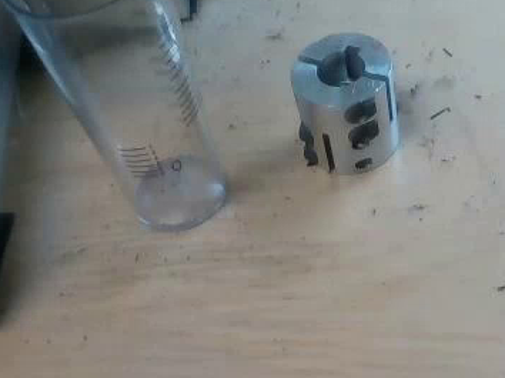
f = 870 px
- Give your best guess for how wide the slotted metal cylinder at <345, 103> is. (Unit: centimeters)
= 3.8
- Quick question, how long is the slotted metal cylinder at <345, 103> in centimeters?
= 5.5
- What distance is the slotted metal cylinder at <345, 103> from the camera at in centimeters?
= 33.0
